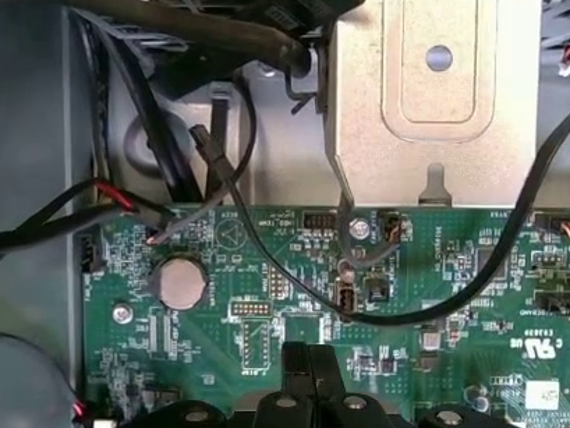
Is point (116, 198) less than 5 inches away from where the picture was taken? No.
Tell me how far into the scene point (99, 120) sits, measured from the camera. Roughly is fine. 9 inches.
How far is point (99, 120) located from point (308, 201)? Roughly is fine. 4 inches.
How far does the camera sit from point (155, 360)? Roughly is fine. 9 inches.
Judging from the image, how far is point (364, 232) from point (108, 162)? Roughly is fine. 4 inches.
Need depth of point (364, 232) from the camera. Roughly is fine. 9 inches.
